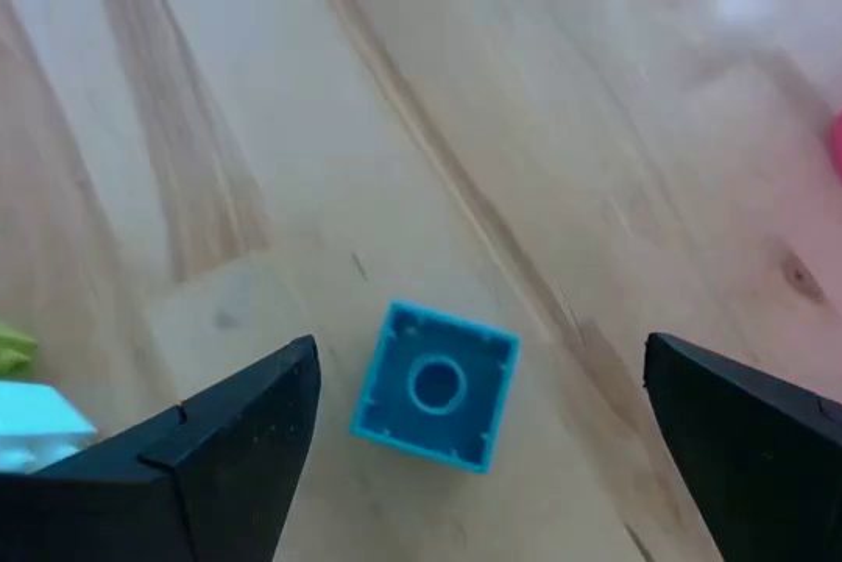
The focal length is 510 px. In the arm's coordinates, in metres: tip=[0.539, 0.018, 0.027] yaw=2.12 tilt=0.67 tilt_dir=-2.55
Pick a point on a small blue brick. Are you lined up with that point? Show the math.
Small blue brick: pixel (435, 387)
Where the gripper would land if it went straight down: (493, 372)
Error right in the picture ≈ -0.013 m
Error up in the picture ≈ -0.004 m
Picture right, in the arm's axes = (cos(yaw), sin(yaw)) = (cos(2.12), sin(2.12)) = (-0.522, 0.853)
Picture up, in the arm's axes = (-sin(yaw), cos(yaw)) = (-0.853, -0.522)
Move = error right × picture right + error up × picture up = -0.013 × (-0.522, 0.853) + (-0.004) × (-0.853, -0.522) = (0.010, -0.009) m
New position = tip + move = (0.539, 0.018) + (0.010, -0.009) = (0.549, 0.009) m
Length of the move = √(0.010² + (-0.009)²) = 0.013 m
Lined up (within 0.02 m)? 0.013 < 0.02, so yes
